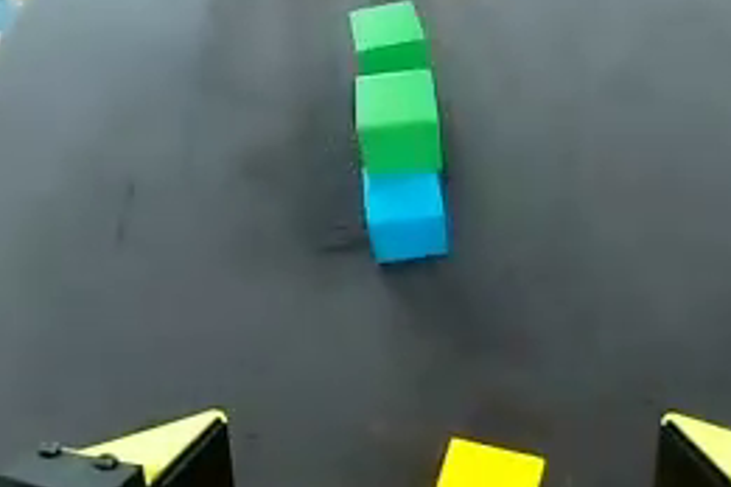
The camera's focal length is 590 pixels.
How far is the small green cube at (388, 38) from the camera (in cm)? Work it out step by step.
Real span: about 3.1 cm
Endpoints: (353, 45), (425, 32)
Apparent span = sqrt((425 - 353)^2 + (45 - 32)^2) = 73 px
Depth = focal length * real span / apparent span = 590 * 3.1 / 73 = 25.1 cm
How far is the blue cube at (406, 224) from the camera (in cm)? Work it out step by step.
Real span: about 3.6 cm
Endpoints: (406, 174), (406, 261)
Apparent span = 261 - 174 = 87 px
Depth = focal length * real span / apparent span = 590 * 3.6 / 87 = 24.4 cm
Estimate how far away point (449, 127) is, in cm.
29.4
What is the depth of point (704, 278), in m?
0.237
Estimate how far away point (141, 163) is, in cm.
29.3
